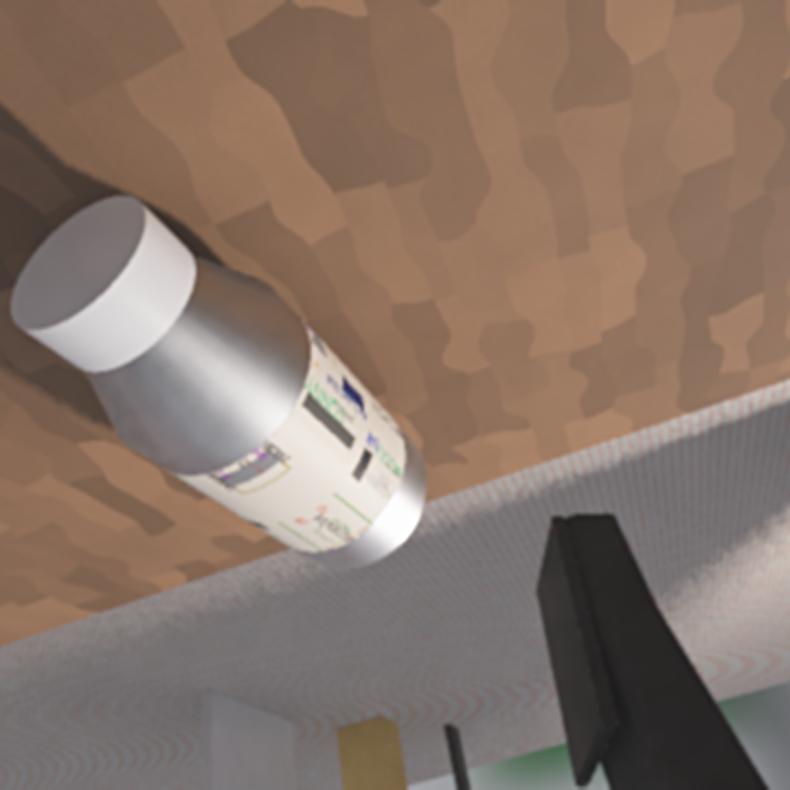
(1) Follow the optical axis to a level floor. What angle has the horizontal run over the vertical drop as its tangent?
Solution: 52°
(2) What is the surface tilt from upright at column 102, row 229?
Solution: 0°
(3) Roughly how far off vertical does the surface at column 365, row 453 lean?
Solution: 32°
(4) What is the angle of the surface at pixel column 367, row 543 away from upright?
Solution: 77°
